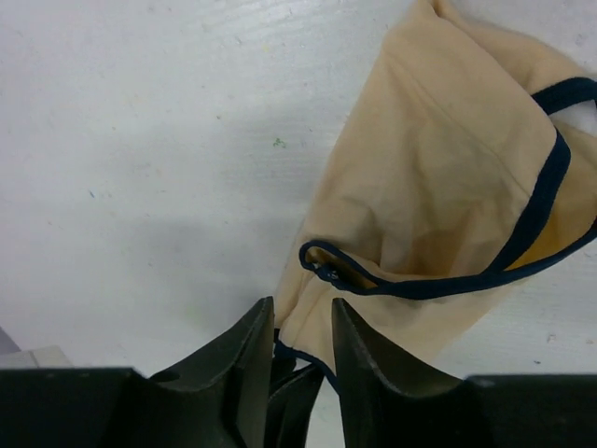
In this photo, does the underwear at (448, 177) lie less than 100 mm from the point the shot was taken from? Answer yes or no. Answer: No
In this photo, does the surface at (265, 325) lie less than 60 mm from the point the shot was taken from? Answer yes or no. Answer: No
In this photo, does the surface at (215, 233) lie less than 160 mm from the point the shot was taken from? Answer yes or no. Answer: No
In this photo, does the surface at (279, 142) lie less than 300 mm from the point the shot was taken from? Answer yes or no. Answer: Yes
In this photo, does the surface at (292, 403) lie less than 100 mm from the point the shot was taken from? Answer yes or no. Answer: No
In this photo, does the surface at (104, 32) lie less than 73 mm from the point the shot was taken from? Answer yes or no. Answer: No
